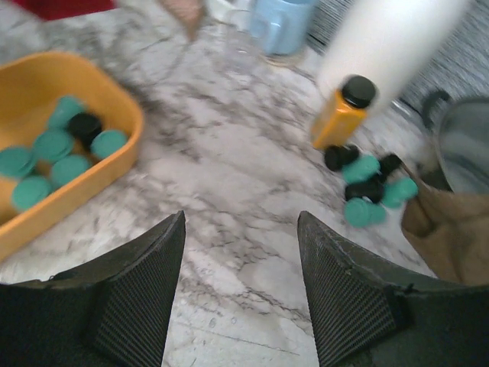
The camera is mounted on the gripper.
Prompt: To slip past the brown cloth at 445,223 without contact, should the gripper travel along the left or right part of the frame?
Response: left

Prompt: Pulling the brown cloth at 445,223 toward the side edge of the photo it's farthest from: right or left?
Response: left

